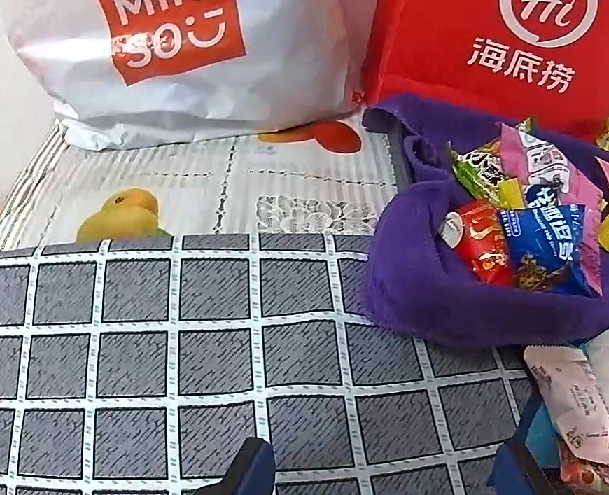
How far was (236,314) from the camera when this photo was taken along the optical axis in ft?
0.706

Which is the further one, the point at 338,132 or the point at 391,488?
the point at 338,132

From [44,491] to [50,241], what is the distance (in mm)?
155

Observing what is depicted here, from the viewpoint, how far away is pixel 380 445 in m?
0.177

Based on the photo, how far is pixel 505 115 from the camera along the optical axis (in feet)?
1.125

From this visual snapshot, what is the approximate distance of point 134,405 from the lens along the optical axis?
18.1 centimetres

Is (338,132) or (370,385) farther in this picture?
(338,132)

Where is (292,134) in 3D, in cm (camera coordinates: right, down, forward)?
(-1.2, -9.1, 34.0)

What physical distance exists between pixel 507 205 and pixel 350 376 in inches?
5.43

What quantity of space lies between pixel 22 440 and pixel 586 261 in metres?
0.333

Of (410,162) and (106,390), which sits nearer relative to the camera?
(106,390)

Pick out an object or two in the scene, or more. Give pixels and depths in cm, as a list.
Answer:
- purple cloth (462,311): 19.4 cm
- pale pink packet (577,402): 17.3 cm

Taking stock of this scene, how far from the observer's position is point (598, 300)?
199mm

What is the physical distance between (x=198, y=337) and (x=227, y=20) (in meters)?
0.195

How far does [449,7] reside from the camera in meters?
0.281

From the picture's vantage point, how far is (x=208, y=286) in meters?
0.221

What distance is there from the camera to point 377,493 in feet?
0.529

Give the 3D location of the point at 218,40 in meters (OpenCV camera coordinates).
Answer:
(-0.061, -0.137, 0.259)
